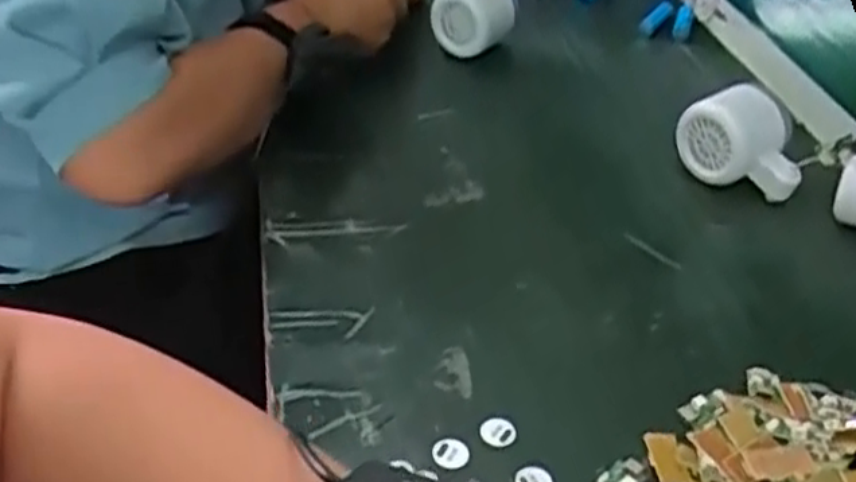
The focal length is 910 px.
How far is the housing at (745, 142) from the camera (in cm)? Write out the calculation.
Opposite edges: (674, 136), (788, 136)
True size ≈ 8.4 cm
Size in the image = 788 - 674 = 114 px
Depth = focal length · true size / size in the image = 910 · 8.4 / 114 = 67.1 cm
